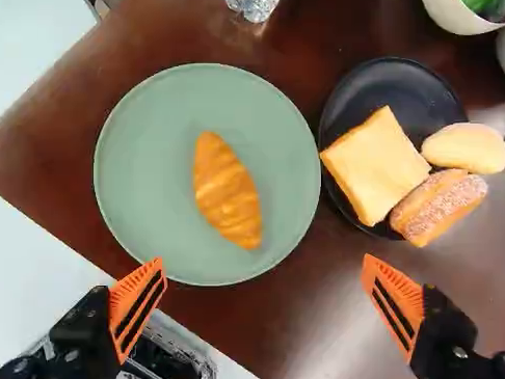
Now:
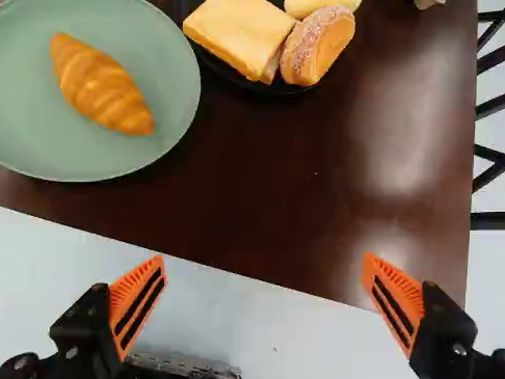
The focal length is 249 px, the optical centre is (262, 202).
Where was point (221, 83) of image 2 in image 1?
[330, 206]
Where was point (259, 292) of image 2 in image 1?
hidden
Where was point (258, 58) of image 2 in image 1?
[378, 212]
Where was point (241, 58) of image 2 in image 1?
[362, 205]
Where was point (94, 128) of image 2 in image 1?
[207, 227]
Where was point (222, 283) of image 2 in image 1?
hidden
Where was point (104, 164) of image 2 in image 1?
[205, 267]
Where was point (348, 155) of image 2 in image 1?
hidden
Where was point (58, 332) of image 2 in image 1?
on the gripper
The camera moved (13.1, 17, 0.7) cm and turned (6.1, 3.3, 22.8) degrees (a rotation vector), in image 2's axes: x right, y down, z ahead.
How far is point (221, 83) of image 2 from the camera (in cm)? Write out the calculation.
In image 1: (330, 206)
Lens distortion: small
Corrected for the turn = (330, 206) rotated by (-6.1, -3.3, -22.8) degrees = (317, 208)
Shift in y = 208 - 83 = 125 px
Pixels from centre = 208 - 202 = 6 px
Depth = (focal length * move down - pixels from centre * move ahead) / shift = (249 * 17 - 6 * 0.7) / 125 = (4233 - 4.2) / 125 = 4228.8 / 125 = 33.8 cm
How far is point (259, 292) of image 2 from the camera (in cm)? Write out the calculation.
In image 1: hidden, so can't triangulate
Depth: about 98.8 cm
